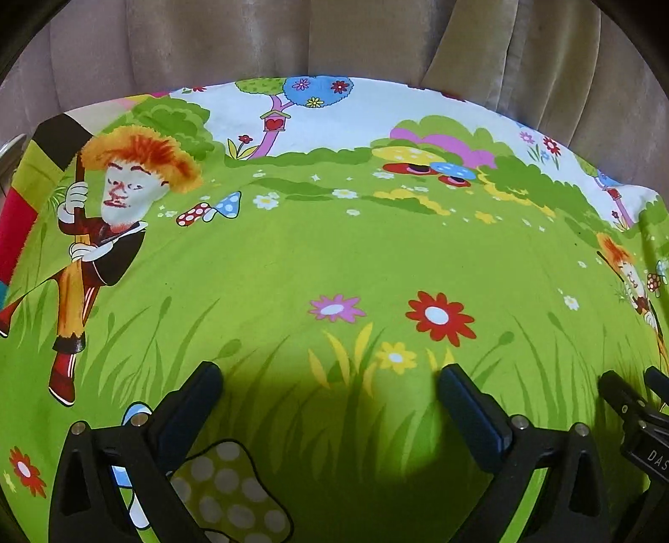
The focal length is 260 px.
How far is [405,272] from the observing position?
0.15 metres

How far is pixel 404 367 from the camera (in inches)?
4.46

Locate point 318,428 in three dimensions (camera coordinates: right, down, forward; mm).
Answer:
(-6, 65, 94)

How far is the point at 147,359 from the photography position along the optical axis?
0.358ft

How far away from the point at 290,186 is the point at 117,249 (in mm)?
153

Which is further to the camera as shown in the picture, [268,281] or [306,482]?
[268,281]

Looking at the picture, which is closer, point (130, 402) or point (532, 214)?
point (130, 402)

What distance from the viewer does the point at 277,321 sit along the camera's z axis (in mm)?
129

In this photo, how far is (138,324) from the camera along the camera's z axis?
4.82 inches

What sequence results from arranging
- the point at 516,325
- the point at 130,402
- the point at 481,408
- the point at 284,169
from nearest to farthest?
the point at 481,408 → the point at 130,402 → the point at 516,325 → the point at 284,169

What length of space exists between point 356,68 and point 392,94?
68mm

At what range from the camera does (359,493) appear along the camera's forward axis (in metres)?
0.07

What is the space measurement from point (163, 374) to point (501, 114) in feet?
1.74

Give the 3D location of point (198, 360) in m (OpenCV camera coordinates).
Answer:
(-0.068, 0.043, 0.112)

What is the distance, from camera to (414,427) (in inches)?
3.69

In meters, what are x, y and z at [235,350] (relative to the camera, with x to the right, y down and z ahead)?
(-0.048, 0.038, 0.116)

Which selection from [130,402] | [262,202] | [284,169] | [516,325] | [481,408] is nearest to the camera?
[481,408]

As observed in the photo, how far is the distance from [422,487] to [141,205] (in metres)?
0.28

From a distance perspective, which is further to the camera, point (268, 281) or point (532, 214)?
point (532, 214)

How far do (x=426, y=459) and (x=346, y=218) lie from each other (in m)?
0.16

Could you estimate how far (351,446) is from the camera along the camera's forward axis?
89 mm

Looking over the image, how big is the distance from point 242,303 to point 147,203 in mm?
154

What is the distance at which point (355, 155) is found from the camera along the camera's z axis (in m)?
0.27
